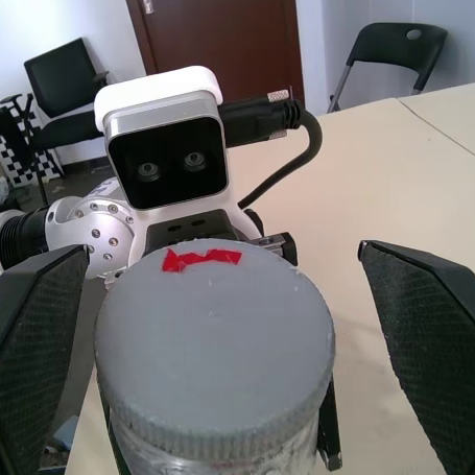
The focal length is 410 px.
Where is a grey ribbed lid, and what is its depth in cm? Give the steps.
Location: (215, 352)
Endpoints: (96, 349), (333, 349)
Apparent size = 333 - 96 = 237 px
Real size ≈ 4.5 cm
Depth = focal length · real size / apparent size = 410 · 4.5 / 237 = 7.8 cm
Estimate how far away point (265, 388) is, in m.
0.07
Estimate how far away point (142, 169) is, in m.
0.15
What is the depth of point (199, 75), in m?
0.15
